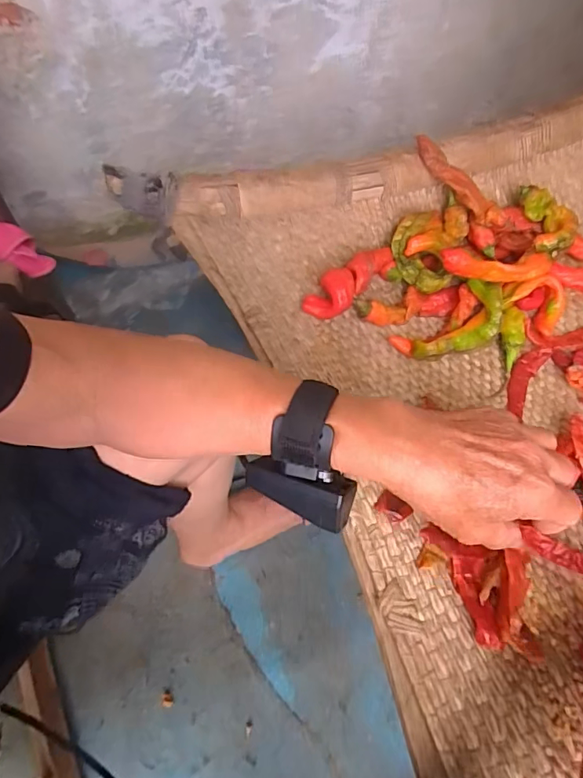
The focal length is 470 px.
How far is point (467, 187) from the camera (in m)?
0.449
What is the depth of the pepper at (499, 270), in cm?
43.3
